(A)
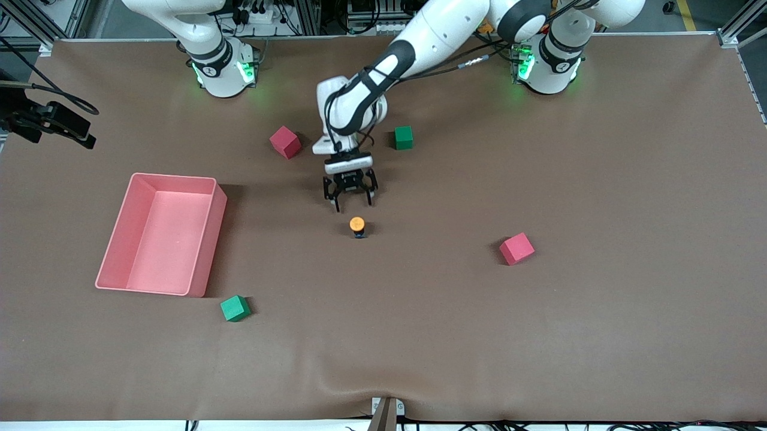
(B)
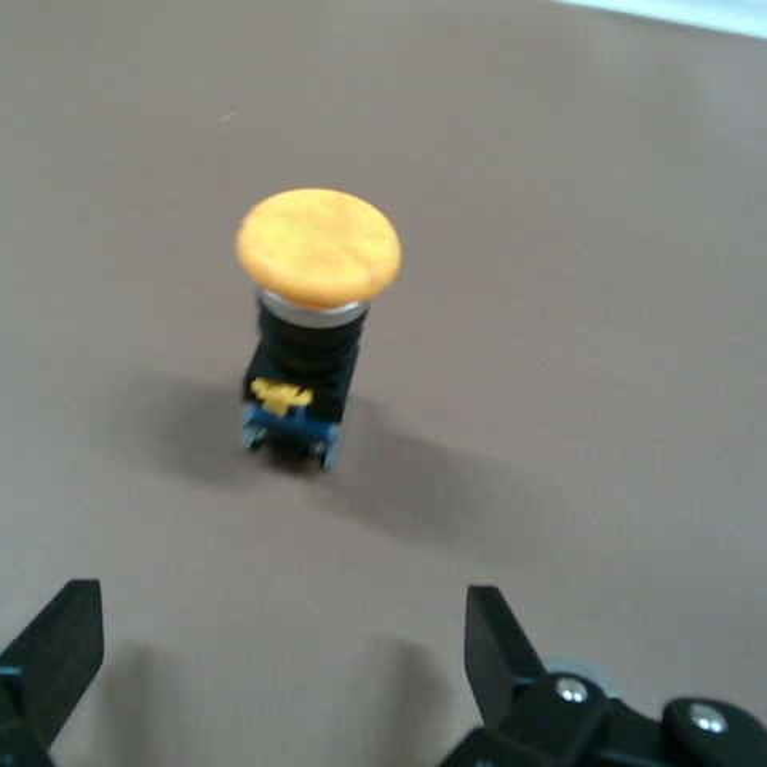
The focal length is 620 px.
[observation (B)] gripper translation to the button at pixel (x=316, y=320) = right 1 cm, then up 8 cm, then back 1 cm
